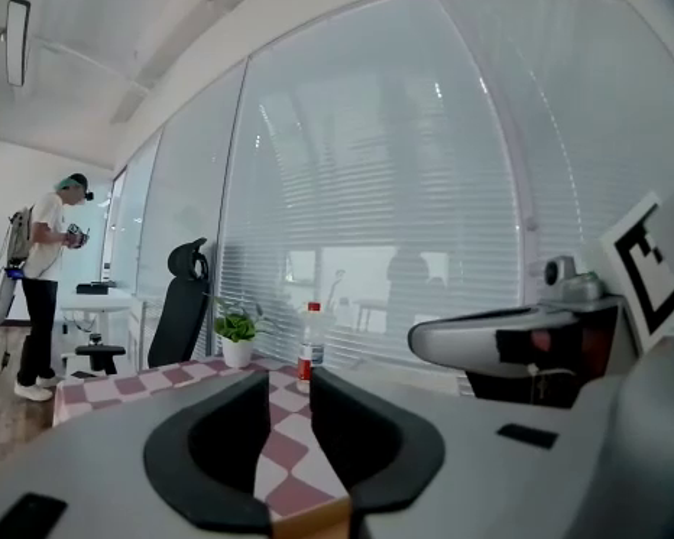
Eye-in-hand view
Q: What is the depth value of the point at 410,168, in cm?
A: 61.2cm
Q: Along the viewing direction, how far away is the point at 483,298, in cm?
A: 52.5cm
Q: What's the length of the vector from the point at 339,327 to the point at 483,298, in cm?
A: 40.8cm
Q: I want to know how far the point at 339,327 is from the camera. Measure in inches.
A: 26.4in
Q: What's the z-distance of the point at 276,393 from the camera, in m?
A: 0.475m
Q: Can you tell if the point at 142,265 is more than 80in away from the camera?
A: no
